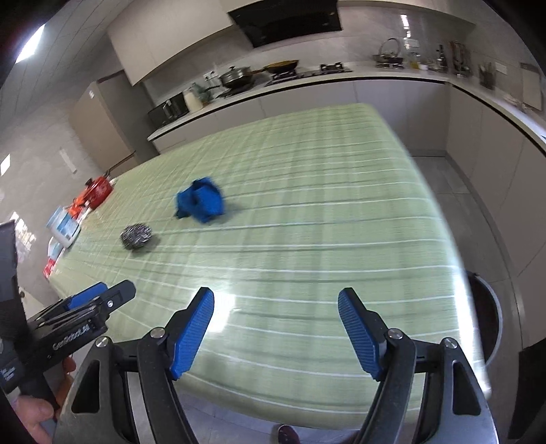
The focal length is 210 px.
farther object (the spot at pixel (97, 207) | the spot at pixel (189, 218)) = spot at pixel (97, 207)
the spot at pixel (342, 117) depth (from camera) (metres) = 0.432
distance from camera to the spot at pixel (252, 60) (metres) = 1.528
